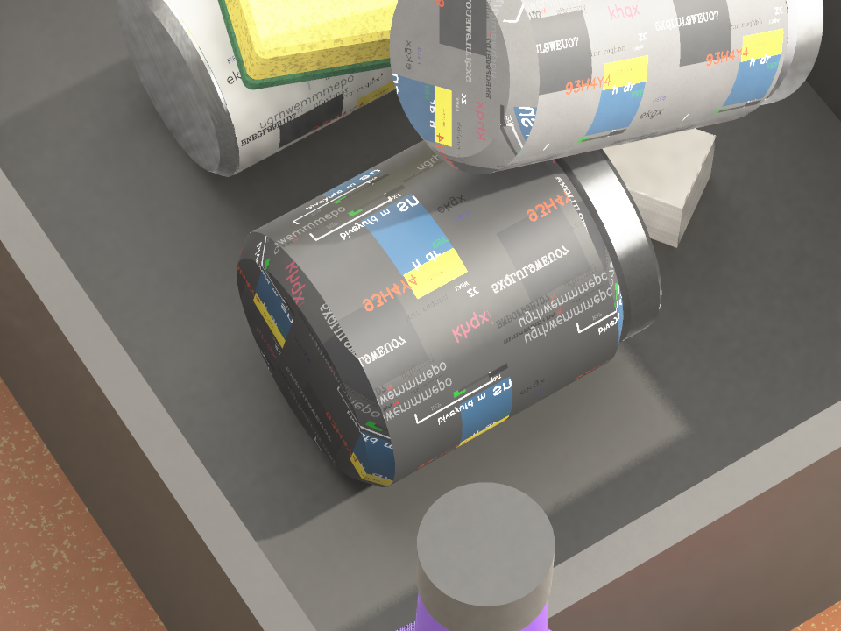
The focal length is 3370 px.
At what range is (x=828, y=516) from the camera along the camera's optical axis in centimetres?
98.8

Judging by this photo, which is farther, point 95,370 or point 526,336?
point 526,336

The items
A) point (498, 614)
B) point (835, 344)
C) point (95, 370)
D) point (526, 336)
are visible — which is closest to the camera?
point (498, 614)

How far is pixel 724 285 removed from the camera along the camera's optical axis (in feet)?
3.644

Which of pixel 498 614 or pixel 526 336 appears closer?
pixel 498 614

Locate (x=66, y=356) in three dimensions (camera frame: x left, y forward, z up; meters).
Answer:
(0.103, 0.979, -0.012)

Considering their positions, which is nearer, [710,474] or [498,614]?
[498,614]

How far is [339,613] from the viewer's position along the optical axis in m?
1.050

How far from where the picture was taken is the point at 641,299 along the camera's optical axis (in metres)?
1.045

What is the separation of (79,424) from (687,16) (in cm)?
21.9

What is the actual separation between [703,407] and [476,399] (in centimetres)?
9.8

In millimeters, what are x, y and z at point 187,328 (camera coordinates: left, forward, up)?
(76, 1101, -4)

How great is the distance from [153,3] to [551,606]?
0.877 ft

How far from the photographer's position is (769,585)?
3.302 ft

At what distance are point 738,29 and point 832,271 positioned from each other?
0.133 metres

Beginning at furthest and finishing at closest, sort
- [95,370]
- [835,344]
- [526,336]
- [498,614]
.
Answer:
[835,344] > [526,336] > [95,370] > [498,614]

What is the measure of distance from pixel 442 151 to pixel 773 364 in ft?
0.531

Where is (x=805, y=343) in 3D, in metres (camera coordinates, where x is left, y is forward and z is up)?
(-0.126, 1.100, -0.009)

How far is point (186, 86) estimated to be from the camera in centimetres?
108.8

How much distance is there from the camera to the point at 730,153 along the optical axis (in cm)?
113.7

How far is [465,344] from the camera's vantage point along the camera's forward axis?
101.4 centimetres

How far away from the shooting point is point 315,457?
1078mm

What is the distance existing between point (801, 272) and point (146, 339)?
0.711ft
